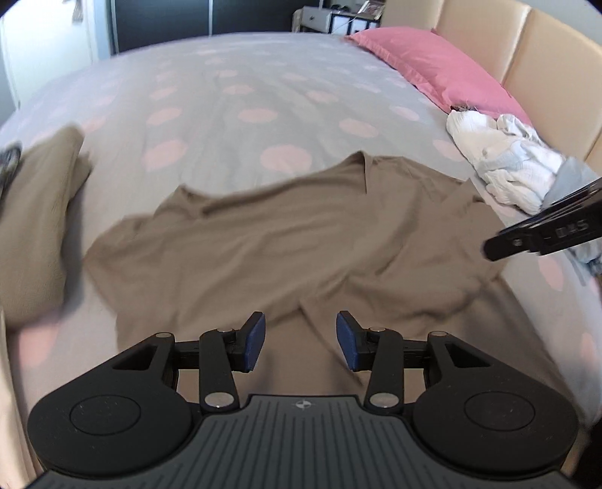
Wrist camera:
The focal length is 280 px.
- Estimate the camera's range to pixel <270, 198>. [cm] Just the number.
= 32.3
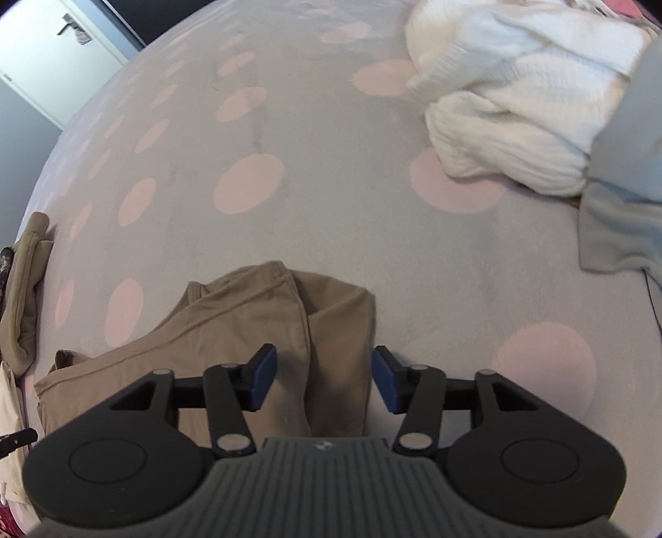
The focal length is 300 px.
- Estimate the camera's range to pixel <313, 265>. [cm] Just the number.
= 21.9
